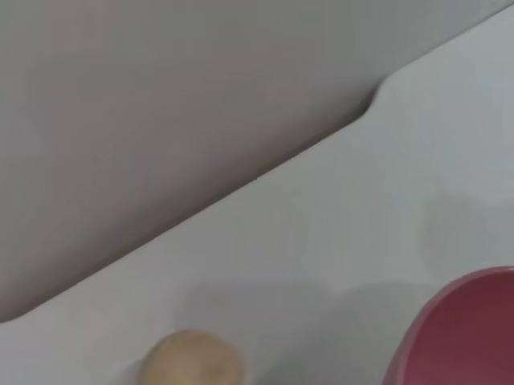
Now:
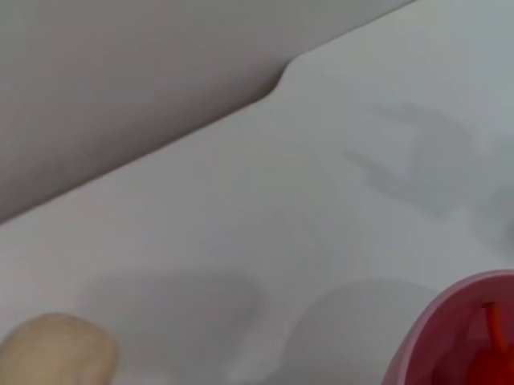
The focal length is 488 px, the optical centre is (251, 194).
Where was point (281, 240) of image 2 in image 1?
[384, 242]
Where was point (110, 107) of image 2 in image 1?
[223, 124]
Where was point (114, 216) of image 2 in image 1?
[228, 222]
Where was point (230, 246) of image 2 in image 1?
[335, 248]
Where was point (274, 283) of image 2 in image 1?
[380, 283]
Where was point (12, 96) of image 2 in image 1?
[146, 121]
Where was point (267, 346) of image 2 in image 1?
[377, 342]
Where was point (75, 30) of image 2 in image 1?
[197, 60]
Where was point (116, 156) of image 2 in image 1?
[226, 168]
